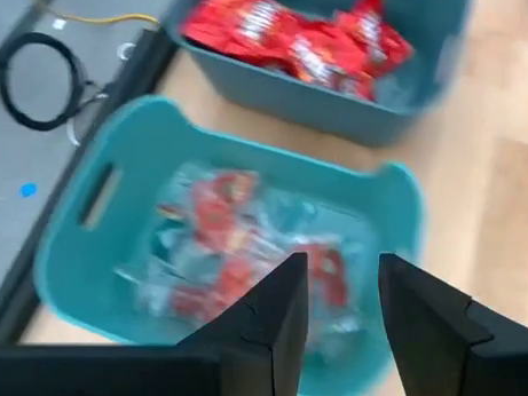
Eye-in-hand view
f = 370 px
With the camera unmoved, the horizontal direction the darker teal bin seen at (424, 16) must move in to be centred is left.
Horizontal direction the red packet seen at (361, 22) must be moved in the image to align with the gripper: left.
